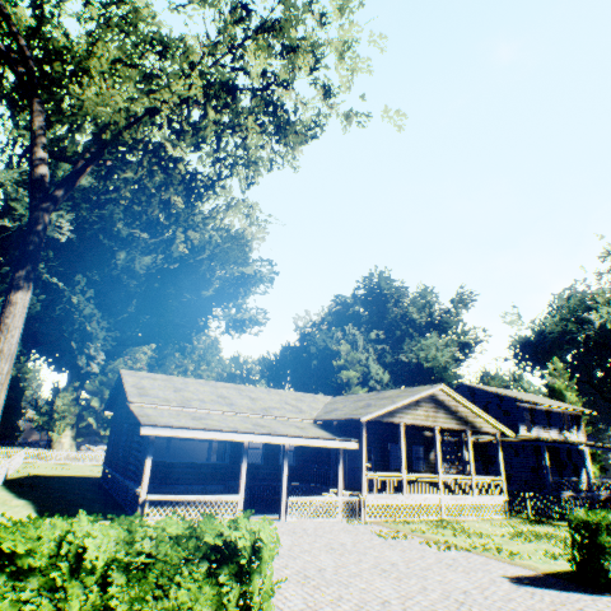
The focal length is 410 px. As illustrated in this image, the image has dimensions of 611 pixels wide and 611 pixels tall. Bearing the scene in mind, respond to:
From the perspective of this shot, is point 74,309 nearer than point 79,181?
No

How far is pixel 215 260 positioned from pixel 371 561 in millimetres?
40031

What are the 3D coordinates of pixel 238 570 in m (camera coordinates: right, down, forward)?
(-1.08, 4.16, 6.54)

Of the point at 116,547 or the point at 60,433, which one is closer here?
the point at 116,547

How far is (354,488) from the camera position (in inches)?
940

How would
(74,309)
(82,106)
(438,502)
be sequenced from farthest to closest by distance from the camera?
1. (74,309)
2. (438,502)
3. (82,106)

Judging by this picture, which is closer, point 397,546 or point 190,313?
point 397,546

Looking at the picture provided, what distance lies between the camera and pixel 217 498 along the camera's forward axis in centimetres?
1646

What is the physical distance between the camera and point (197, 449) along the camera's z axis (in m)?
30.6

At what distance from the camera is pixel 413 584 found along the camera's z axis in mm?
10641

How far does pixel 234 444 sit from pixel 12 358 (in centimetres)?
1496

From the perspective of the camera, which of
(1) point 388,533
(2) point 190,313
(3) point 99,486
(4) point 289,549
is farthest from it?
(2) point 190,313

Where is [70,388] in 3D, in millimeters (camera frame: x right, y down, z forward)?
(-24688, 8669, 41499)

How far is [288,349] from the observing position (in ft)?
201

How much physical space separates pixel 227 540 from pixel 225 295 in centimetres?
4483

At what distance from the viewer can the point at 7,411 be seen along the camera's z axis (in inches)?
2025

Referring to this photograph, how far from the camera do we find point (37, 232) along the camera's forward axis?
9.79 m

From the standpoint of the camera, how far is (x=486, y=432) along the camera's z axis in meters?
25.5

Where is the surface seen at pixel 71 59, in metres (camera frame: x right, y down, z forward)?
(-8.51, -8.97, 13.87)

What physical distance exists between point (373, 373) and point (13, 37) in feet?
160

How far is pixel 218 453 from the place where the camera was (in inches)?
848

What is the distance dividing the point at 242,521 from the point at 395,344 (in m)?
53.9

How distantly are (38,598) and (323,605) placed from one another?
18.9 ft
